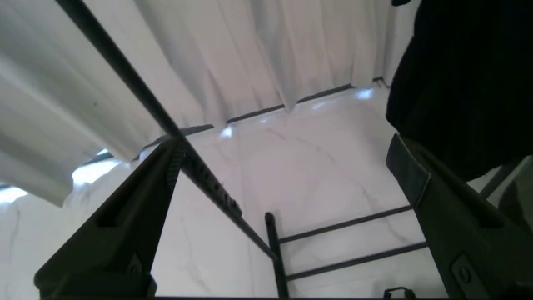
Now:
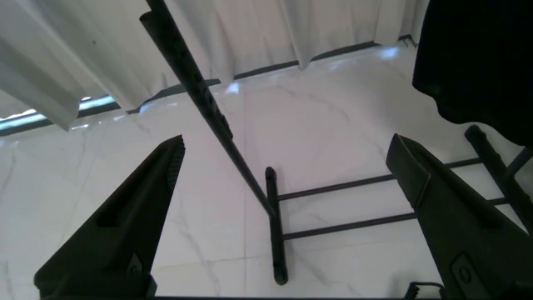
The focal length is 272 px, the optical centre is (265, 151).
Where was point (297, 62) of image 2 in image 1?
[283, 106]
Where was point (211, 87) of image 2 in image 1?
[205, 132]
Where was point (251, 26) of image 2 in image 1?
[240, 78]
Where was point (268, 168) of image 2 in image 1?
[267, 214]
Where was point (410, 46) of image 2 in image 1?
[382, 87]
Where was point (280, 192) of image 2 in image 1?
[280, 236]
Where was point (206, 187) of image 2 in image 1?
[211, 234]
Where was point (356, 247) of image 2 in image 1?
[351, 283]
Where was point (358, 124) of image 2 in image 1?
[343, 165]
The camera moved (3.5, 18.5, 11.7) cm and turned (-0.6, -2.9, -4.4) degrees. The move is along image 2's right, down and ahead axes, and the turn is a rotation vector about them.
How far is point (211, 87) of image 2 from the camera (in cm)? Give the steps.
Same point in image 1: (205, 132)
Lens distortion: small
With the camera's turn undone = (205, 132) rotated by (0.6, 2.9, 4.4) degrees = (221, 125)
Parallax in y = 125 - 87 = 38 px
Pixels from centre = 125 - 151 = -26 px
Depth = (focal length * move down - pixels from centre * move ahead) / parallax = (272 * 18.5 - (-26) * 11.7) / 38 = (5032 - (-304.2)) / 38 = 5336.2 / 38 = 140.4 cm
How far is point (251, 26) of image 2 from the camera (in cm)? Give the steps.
Same point in image 1: (240, 78)
Lens distortion: small
With the camera's turn undone = (240, 78) rotated by (0.6, 2.9, 4.4) degrees = (260, 74)
Parallax in y = 74 - 26 = 48 px
Pixels from centre = 74 - 151 = -77 px
Depth = (focal length * move down - pixels from centre * move ahead) / parallax = (272 * 18.5 - (-77) * 11.7) / 48 = (5032 - (-900.9)) / 48 = 5932.9 / 48 = 123.6 cm
